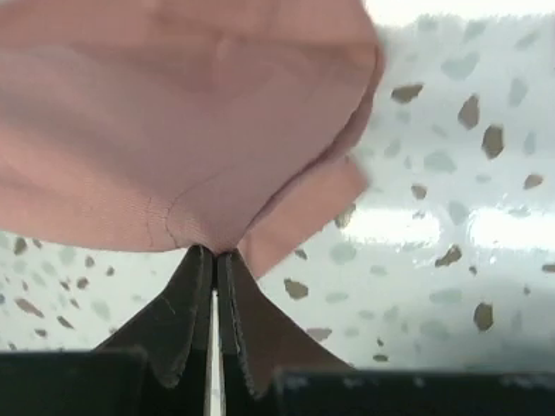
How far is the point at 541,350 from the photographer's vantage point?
15.41 inches

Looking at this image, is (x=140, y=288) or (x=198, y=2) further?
(x=140, y=288)

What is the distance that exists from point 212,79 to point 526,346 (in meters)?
0.275

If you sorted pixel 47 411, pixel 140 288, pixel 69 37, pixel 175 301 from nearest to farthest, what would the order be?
pixel 47 411, pixel 175 301, pixel 69 37, pixel 140 288

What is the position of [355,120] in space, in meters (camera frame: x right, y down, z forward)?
(0.048, -0.056, 0.358)

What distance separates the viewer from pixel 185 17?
36.5 centimetres

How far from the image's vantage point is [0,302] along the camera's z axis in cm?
50.5

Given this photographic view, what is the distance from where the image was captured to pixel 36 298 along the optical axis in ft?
1.616

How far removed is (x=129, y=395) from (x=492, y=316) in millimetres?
394

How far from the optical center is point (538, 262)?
375mm

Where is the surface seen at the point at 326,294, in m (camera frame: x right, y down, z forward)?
(0.035, 0.063, 0.419)

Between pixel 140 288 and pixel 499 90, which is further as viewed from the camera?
pixel 140 288

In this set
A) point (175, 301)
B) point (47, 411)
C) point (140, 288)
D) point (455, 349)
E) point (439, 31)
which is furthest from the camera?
point (140, 288)

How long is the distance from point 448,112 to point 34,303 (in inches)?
15.26

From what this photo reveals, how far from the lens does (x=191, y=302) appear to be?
98mm

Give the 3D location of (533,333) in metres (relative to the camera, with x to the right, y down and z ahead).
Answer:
(0.168, 0.083, 0.390)

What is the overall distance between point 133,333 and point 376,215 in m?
0.321

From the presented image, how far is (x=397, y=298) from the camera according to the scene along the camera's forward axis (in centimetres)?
40.6

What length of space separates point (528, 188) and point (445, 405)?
362mm

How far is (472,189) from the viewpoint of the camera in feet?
1.219

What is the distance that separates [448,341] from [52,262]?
328mm

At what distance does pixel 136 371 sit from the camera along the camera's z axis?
0.122 ft

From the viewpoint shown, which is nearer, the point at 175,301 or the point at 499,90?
the point at 175,301
